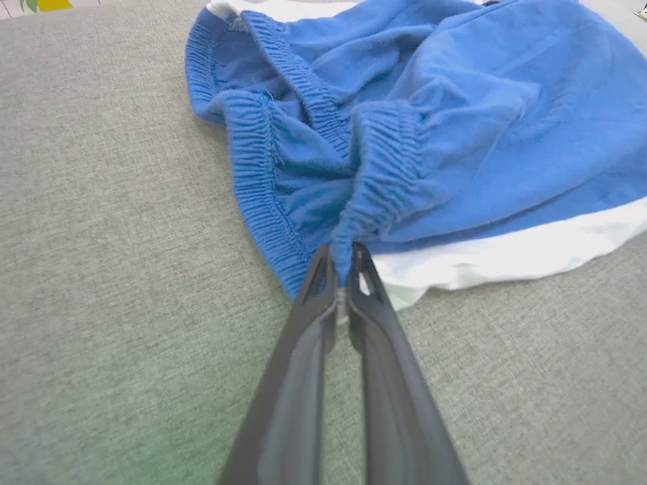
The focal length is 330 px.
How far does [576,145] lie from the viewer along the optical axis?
0.529 ft

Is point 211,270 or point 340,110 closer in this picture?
point 211,270

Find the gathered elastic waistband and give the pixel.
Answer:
[371, 175]

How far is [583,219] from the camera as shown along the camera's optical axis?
0.16 meters

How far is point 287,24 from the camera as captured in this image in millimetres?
162

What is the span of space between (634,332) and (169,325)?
0.20 m

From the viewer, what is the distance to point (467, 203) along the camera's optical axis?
139 mm

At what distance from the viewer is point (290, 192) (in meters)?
0.14

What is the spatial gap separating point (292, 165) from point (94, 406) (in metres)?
0.11

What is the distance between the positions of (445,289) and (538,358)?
46 millimetres

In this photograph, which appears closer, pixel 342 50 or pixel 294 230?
pixel 294 230

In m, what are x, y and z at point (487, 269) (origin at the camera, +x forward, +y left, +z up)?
(0.139, -0.070, -0.011)

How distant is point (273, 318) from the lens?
0.12m

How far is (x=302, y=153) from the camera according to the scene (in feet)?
0.45

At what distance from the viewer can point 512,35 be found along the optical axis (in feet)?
0.56

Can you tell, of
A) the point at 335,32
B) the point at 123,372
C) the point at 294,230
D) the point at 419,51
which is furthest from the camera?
the point at 335,32

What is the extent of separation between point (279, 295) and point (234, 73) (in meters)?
0.11

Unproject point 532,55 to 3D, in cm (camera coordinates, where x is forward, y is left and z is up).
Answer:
(17.0, -11.4, 10.2)
